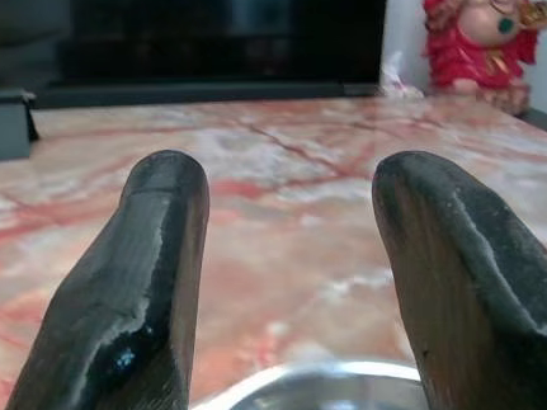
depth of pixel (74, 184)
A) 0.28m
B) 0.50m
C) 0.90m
B) 0.50m
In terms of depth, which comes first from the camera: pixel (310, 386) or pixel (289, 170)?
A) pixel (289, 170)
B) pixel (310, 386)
B) pixel (310, 386)
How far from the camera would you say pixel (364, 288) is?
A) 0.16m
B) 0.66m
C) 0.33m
C) 0.33m
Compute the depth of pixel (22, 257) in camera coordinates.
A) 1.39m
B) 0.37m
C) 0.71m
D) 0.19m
B) 0.37m
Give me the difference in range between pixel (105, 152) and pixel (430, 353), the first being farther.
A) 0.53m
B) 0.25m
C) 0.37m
A) 0.53m
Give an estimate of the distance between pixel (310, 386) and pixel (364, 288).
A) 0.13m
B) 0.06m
A) 0.13m
